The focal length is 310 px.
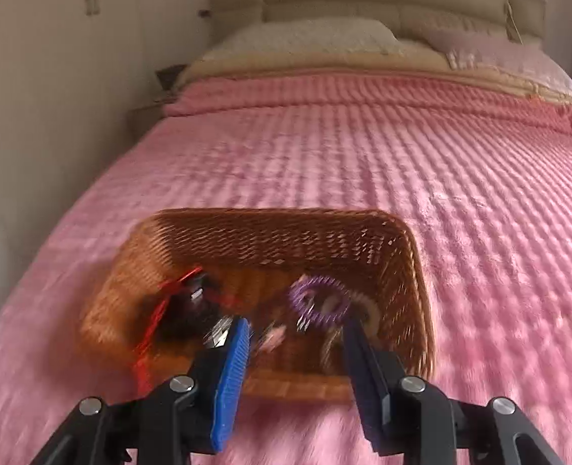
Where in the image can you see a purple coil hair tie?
(317,302)

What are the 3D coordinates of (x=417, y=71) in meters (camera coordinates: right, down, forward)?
(0.442, -0.560, 0.901)

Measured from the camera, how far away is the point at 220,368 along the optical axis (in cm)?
8.5

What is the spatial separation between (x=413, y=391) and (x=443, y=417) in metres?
0.012

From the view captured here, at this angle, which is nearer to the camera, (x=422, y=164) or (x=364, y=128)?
(x=422, y=164)

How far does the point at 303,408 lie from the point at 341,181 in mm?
345

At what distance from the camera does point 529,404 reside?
179mm

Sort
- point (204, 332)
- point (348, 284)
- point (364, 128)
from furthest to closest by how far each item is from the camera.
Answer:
point (364, 128) → point (348, 284) → point (204, 332)

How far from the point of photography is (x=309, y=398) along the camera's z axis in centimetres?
17.0

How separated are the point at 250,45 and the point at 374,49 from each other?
0.443 m

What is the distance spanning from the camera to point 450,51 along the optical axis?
34.12 inches

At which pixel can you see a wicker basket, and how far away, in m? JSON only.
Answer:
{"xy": [269, 231], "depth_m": 0.321}

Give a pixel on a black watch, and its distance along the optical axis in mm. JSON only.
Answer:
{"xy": [191, 309], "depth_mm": 240}

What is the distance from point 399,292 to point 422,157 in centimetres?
37.3

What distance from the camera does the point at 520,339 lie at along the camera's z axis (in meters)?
0.231

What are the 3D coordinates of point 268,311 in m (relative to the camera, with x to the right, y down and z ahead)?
(-0.016, 0.072, 0.280)

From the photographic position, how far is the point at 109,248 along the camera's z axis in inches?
15.61

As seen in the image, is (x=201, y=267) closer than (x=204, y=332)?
No

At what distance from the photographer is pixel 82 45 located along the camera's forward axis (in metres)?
1.054

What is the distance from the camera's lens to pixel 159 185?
1.703 feet

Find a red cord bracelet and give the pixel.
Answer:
(162, 306)
